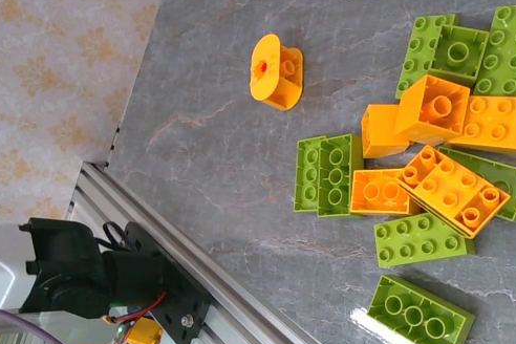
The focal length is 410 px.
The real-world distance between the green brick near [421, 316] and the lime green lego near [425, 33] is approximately eight inches.
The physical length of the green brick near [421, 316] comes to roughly three inches.
